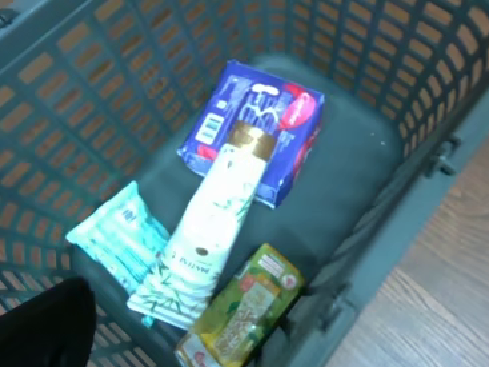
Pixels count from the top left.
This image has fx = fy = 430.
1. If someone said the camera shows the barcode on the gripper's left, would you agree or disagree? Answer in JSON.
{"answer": "agree"}
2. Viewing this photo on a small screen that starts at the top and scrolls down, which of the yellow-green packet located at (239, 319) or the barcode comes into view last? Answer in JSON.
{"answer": "the yellow-green packet"}
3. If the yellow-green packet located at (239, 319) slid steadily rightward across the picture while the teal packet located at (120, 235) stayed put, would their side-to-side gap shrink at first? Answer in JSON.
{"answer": "no"}
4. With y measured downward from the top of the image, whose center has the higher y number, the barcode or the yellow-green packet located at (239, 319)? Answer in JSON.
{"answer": "the yellow-green packet"}
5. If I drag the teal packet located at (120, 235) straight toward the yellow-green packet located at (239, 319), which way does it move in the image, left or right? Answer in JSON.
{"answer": "right"}
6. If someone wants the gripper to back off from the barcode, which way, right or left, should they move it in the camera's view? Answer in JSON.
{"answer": "right"}
